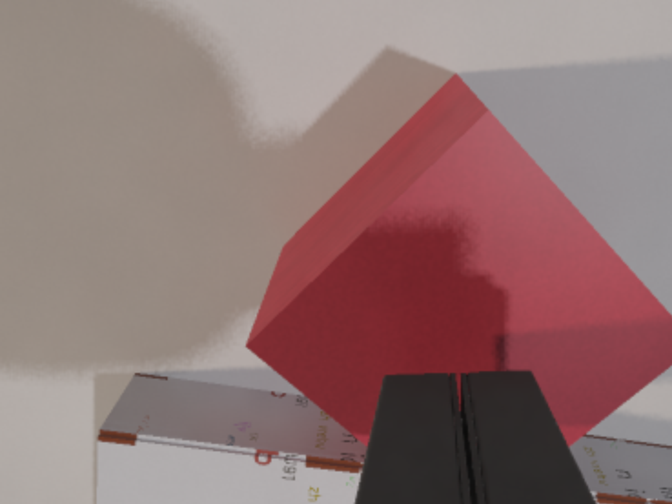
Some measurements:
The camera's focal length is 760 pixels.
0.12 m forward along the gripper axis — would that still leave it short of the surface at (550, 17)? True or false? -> false
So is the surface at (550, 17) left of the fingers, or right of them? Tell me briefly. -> Right!
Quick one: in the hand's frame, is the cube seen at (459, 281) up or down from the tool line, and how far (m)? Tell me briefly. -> That's 0.019 m up, gripper frame.
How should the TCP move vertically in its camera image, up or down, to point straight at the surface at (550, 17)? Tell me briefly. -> Up, in its own frame.
